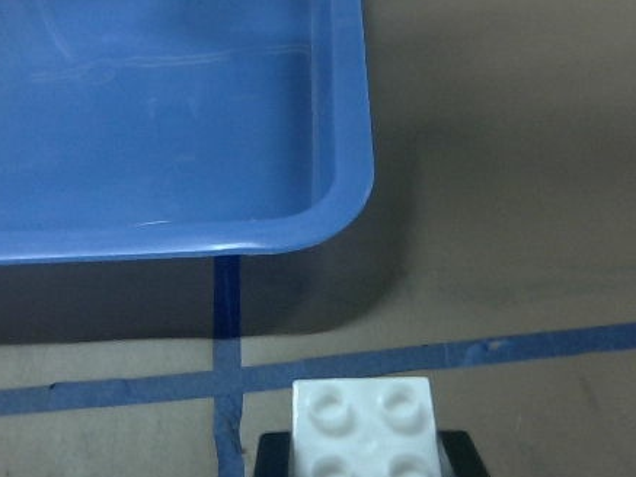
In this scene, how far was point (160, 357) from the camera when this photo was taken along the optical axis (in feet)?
0.79

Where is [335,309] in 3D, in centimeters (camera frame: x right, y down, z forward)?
(0.6, 2.6, 24.9)

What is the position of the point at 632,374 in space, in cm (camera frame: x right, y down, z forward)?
(10.5, 4.5, 22.7)

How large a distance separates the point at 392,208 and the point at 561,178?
2.83 inches

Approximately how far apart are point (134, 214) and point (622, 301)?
0.19 m

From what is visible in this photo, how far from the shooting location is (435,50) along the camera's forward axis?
34.1 cm

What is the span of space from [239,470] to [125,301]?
81mm

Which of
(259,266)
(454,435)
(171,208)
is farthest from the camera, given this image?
(171,208)

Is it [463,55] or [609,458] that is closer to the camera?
[609,458]

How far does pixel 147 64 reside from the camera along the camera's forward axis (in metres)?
0.35

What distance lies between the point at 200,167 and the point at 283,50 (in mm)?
89

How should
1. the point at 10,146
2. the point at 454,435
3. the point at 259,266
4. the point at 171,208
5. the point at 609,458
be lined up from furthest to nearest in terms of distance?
the point at 10,146
the point at 171,208
the point at 259,266
the point at 609,458
the point at 454,435

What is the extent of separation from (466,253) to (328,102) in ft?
0.28

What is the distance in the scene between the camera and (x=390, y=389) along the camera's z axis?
0.16 m

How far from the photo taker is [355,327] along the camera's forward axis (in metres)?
0.24

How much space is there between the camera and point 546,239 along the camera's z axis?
0.865ft

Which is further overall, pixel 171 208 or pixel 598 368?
pixel 171 208

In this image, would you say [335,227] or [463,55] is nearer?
[335,227]

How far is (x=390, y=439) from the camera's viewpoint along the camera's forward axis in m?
0.15

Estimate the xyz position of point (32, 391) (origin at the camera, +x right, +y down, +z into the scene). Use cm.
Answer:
(-10.0, 5.4, 23.7)

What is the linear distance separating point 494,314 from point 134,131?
18.3 centimetres

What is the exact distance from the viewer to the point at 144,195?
290 mm

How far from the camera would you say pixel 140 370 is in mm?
239
